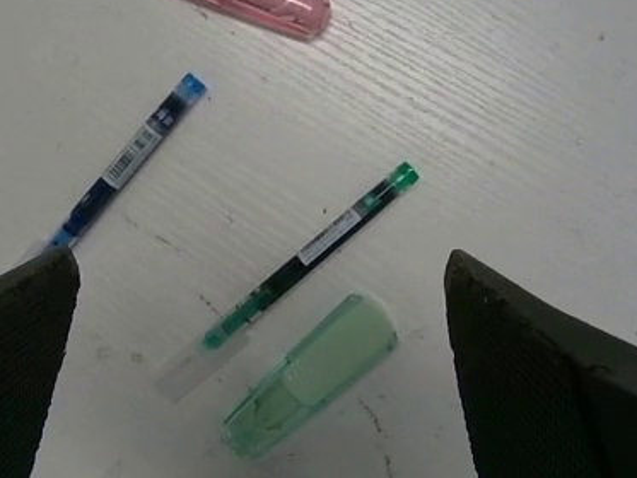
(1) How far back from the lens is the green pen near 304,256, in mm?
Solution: 275 mm
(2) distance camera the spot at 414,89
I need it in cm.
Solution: 27.6 cm
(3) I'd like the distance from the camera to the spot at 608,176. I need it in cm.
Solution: 27.5 cm
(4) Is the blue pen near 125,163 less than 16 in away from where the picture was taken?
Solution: yes
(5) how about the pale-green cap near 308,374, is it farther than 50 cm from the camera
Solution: no
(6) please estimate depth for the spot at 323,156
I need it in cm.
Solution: 28.0 cm
